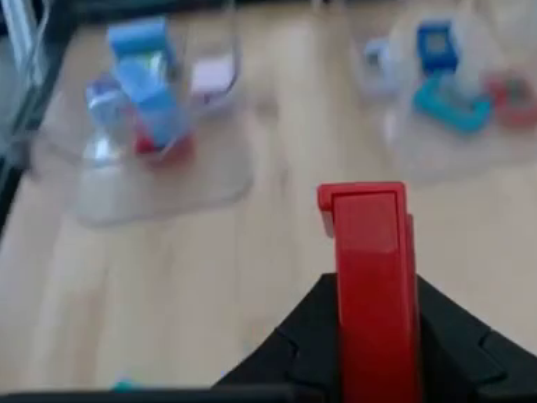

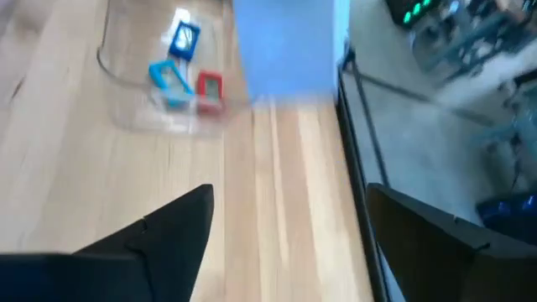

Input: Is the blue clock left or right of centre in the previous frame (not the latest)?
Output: Right
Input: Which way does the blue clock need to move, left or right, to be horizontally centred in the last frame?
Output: Right
